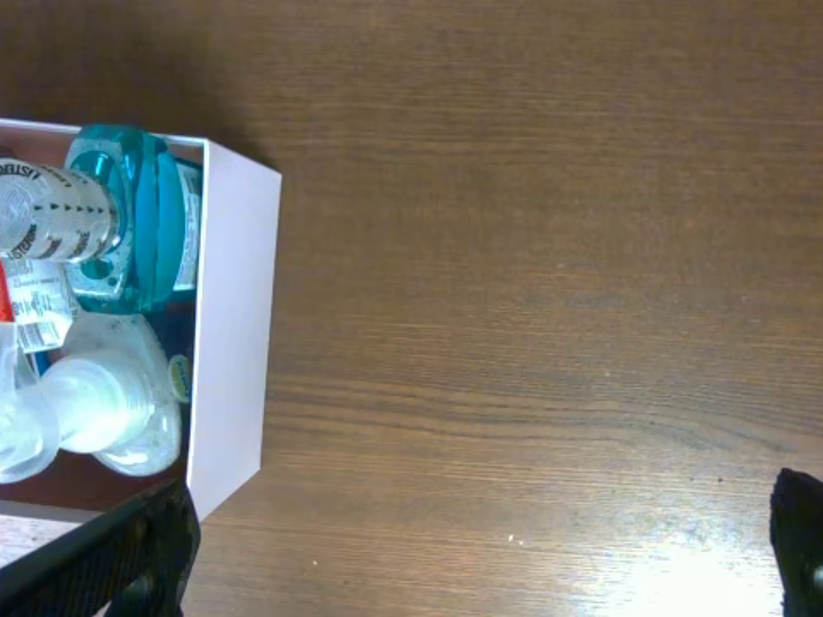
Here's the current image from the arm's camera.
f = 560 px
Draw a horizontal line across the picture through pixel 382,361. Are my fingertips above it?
no
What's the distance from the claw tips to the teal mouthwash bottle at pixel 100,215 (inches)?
7.3
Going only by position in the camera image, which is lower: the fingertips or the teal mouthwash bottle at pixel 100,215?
the fingertips
